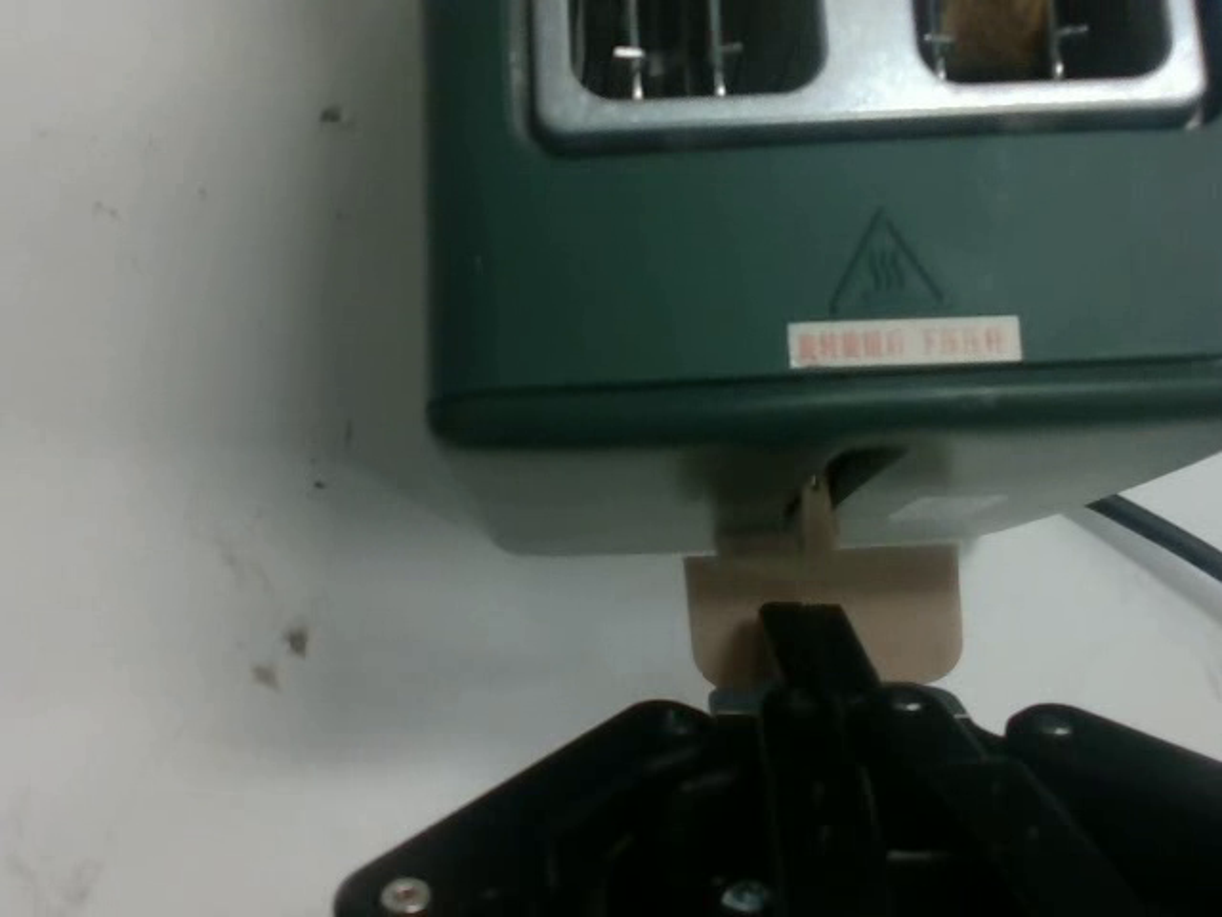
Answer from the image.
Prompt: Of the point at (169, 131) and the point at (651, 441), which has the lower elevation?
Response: the point at (169, 131)

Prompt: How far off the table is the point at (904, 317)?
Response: 162 millimetres

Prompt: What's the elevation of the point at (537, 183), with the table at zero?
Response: 161 millimetres

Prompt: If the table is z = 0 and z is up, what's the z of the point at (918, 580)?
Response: 99 millimetres

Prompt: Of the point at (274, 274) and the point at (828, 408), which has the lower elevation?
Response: the point at (274, 274)

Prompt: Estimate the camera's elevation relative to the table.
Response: 312 millimetres

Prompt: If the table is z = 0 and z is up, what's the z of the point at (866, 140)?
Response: 162 millimetres

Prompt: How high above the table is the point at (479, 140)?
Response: 161 millimetres

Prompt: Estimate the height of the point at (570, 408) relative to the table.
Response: 158 millimetres

